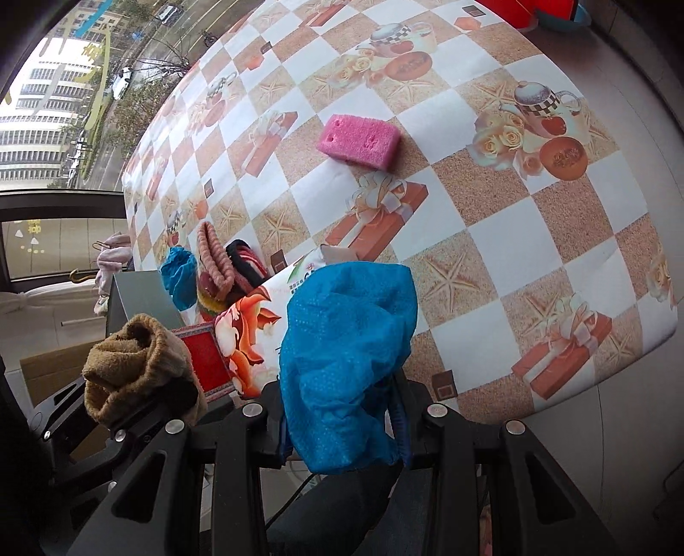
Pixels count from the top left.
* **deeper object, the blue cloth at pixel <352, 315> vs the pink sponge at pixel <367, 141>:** pink sponge
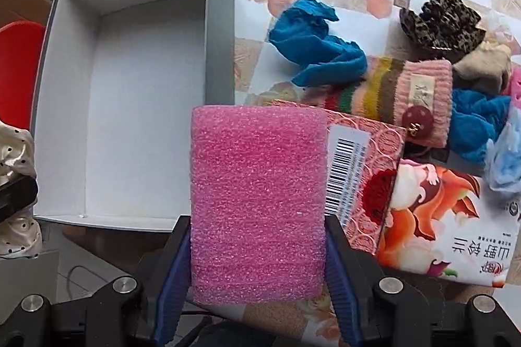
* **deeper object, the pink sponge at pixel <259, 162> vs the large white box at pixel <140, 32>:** large white box
